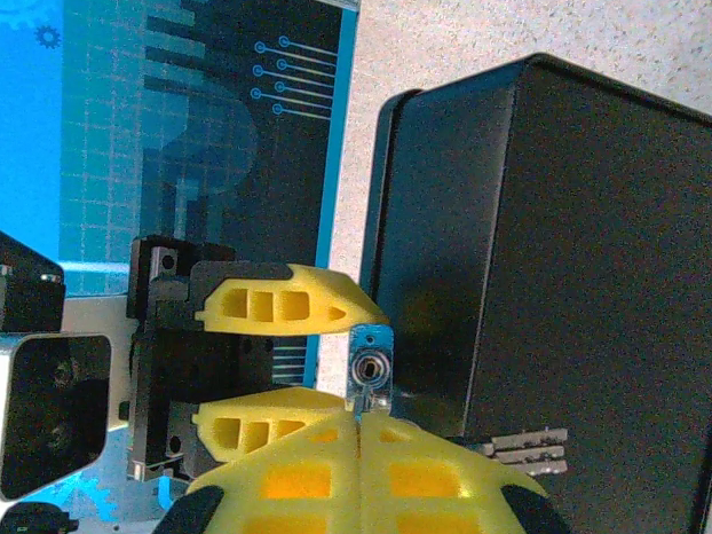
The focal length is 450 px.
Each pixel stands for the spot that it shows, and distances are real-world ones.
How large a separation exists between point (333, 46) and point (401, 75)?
0.945 feet

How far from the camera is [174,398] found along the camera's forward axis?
172 mm

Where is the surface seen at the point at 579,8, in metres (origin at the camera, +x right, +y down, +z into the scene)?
(0.162, -0.187, 0.322)

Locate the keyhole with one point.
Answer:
(370, 366)

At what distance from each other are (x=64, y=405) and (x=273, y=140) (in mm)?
697

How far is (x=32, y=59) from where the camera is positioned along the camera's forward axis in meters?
0.624

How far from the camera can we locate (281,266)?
0.159 meters

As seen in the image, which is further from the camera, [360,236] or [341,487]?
[360,236]

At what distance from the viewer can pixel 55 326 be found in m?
0.138

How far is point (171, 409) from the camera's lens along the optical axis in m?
0.165

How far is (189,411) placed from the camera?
6.33 inches

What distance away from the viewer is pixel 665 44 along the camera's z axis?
265 mm

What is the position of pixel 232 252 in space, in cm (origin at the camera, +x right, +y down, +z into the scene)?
(-5.8, -0.7, 21.0)

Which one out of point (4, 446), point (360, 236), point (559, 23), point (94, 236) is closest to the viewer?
point (4, 446)

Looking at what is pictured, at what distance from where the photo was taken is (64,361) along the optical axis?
0.129m

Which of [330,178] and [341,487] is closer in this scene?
[341,487]

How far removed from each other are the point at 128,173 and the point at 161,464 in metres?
0.633

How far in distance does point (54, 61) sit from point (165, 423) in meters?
0.686
